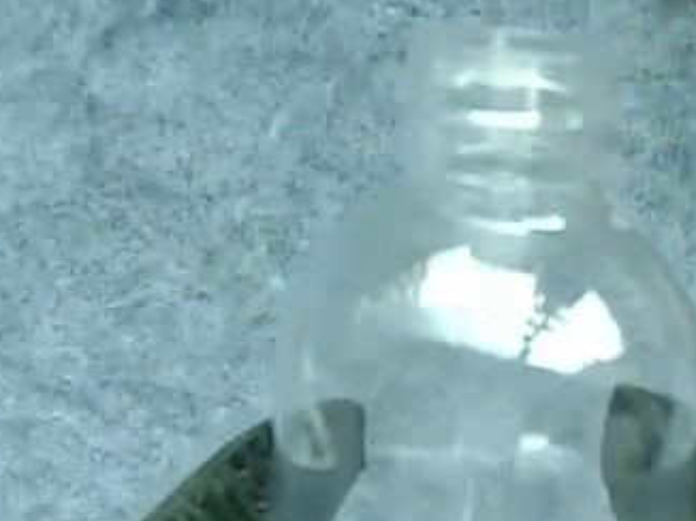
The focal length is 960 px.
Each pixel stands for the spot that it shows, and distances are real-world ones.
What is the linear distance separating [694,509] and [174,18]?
0.211 m

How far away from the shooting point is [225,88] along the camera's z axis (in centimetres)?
26.7

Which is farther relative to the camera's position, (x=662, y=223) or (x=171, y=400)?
(x=171, y=400)

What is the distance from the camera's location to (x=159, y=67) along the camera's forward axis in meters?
0.271

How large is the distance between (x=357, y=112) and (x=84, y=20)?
79mm

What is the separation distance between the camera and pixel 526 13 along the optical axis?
0.251 metres

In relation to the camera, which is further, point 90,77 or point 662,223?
point 90,77

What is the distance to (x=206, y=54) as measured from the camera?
0.882 ft

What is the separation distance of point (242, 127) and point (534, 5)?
0.278 feet

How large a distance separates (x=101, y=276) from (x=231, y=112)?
0.056 metres

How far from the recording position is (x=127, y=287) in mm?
269

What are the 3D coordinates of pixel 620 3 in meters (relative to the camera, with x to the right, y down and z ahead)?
(0.071, -0.068, 0.245)

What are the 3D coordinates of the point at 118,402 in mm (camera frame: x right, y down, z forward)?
(-59, 37, 267)

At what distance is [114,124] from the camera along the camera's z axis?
27.3cm

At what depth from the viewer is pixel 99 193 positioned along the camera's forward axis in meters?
0.273

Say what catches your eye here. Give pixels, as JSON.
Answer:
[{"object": "clear bottle", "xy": [492, 263]}]

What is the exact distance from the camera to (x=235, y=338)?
0.262 metres
